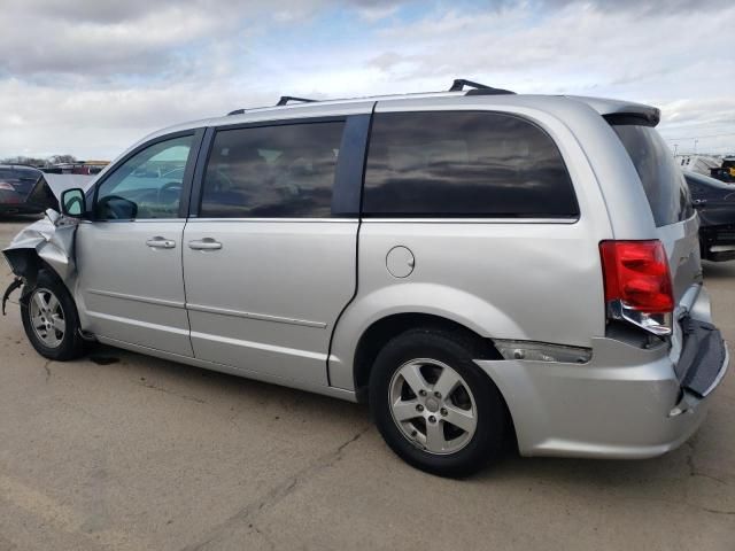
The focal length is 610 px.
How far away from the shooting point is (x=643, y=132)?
2984 millimetres

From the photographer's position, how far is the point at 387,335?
10.3 feet

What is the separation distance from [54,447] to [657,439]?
305cm

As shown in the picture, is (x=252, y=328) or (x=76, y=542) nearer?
(x=76, y=542)

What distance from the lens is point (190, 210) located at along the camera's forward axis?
148 inches

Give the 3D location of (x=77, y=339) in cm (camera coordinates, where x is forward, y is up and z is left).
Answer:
(468, -49, 222)

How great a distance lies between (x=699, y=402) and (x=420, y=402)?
1215mm

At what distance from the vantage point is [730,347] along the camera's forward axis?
4.99 metres

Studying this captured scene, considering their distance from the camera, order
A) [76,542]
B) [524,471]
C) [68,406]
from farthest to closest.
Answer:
[68,406]
[524,471]
[76,542]

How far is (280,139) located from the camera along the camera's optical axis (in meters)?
3.49

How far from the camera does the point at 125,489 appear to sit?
2.94m

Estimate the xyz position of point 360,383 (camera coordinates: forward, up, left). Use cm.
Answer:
(326, -58, 4)

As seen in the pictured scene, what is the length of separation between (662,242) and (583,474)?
123 cm

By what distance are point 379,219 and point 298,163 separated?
2.21ft

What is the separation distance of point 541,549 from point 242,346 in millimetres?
1945

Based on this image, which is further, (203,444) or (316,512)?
(203,444)

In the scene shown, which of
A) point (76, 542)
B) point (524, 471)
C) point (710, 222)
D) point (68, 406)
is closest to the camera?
point (76, 542)

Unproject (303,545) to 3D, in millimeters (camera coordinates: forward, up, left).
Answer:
(2527, -1117, 263)

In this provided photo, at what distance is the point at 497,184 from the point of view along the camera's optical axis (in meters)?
2.74

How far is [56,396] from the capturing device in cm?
411

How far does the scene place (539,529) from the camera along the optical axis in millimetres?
2596

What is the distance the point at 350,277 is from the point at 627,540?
5.47 ft

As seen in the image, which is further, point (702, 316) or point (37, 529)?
point (702, 316)
